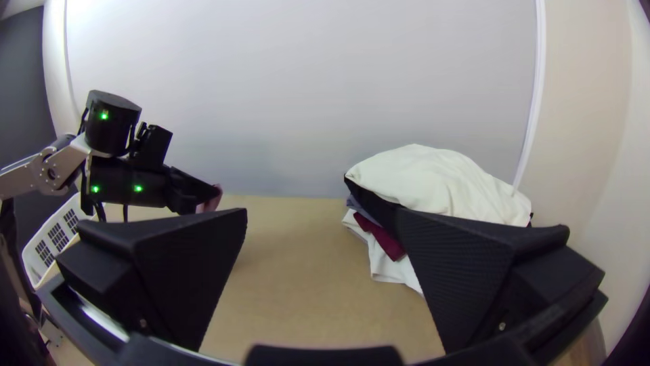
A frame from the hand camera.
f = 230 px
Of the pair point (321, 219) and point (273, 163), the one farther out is point (273, 163).
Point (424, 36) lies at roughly 46.1 centimetres from the camera.
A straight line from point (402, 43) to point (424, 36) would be 6.0 centimetres long.
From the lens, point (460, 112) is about 53.8 centimetres away.
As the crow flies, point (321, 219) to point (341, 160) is 18.6 centimetres.
